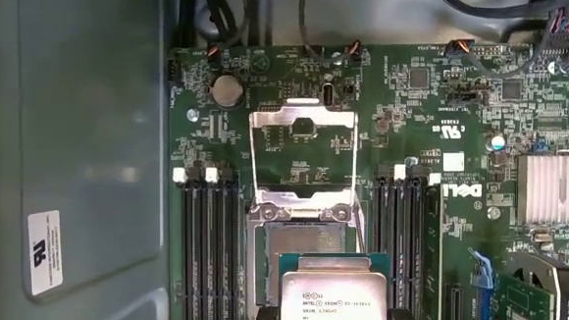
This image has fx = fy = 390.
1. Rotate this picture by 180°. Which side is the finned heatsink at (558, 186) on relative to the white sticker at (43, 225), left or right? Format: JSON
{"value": "left"}
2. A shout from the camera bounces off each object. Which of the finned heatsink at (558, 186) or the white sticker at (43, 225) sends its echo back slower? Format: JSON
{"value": "the finned heatsink"}
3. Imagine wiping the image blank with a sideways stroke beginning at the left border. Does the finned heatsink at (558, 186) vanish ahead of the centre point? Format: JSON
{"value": "no"}
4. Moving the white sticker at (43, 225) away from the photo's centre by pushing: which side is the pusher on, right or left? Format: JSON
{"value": "right"}
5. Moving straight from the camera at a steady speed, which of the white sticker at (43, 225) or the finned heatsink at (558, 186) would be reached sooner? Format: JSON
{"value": "the white sticker"}
